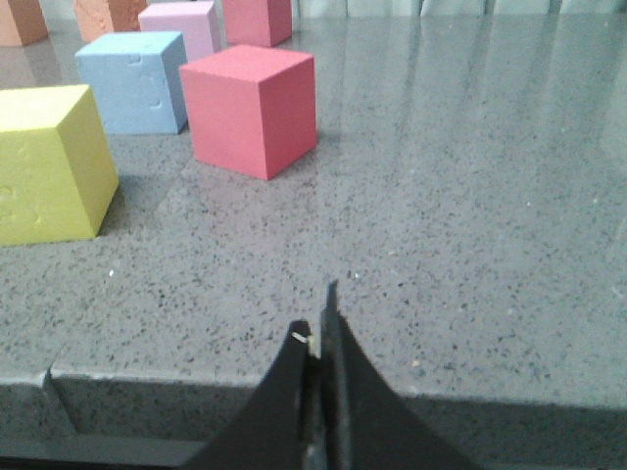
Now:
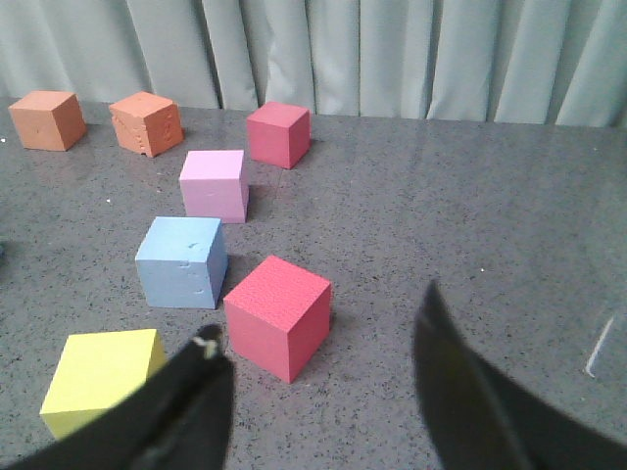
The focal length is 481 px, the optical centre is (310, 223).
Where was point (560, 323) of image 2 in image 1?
[596, 128]
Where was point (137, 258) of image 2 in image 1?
[79, 54]
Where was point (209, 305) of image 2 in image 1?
[170, 127]
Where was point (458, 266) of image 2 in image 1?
[467, 98]
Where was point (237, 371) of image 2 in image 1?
[203, 174]
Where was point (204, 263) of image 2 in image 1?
[159, 57]
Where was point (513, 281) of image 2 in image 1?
[534, 104]
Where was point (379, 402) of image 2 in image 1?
[380, 189]
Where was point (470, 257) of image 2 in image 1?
[481, 92]
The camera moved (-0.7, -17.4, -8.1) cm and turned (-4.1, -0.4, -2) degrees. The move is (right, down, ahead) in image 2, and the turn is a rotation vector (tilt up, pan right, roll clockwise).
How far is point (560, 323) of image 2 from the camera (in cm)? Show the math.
In image 1: (596, 128)
Lens distortion: small
Corrected for the turn = (596, 128) rotated by (4.1, 0.4, 2) degrees = (609, 102)
Disparity in y = 102 − 323 = -221 px
Pixels from centre = 102 − 223 = -121 px
Depth = (focal length × move down − pixels from centre × move ahead) ÷ disparity = (481 × (-17.4) − (-121) × (-8.1)) ÷ (-221) = (-8369.4 − 980.1) ÷ (-221) = -9349.5 ÷ (-221) = 42.3 cm
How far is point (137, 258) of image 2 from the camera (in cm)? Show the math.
In image 1: (79, 54)
Lens distortion: small
Corrected for the turn = (79, 54) rotated by (4.1, 0.4, 2) degrees = (83, 7)
Disparity in y = 7 − 258 = -251 px
Pixels from centre = 7 − 223 = -216 px
Depth = (focal length × move down − pixels from centre × move ahead) ÷ disparity = (481 × (-17.4) − (-216) × (-8.1)) ÷ (-251) = (-8369.4 − 1749.6) ÷ (-251) = -10119 ÷ (-251) = 40.3 cm
